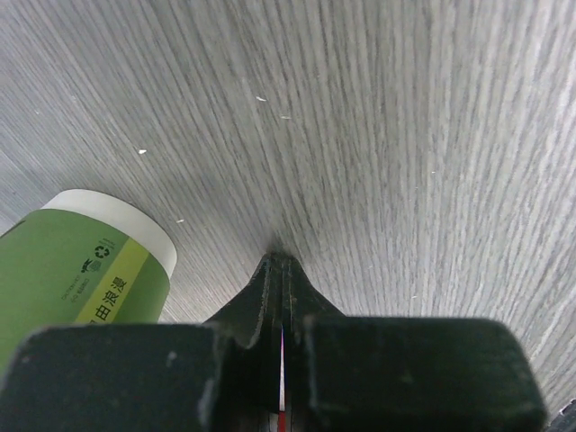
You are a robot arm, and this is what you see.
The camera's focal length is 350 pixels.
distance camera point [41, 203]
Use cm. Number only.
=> 15.8
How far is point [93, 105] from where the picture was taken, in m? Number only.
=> 0.109
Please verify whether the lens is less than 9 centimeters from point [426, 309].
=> No.
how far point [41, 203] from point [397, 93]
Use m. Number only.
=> 0.157
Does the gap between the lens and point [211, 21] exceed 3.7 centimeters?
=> Yes.
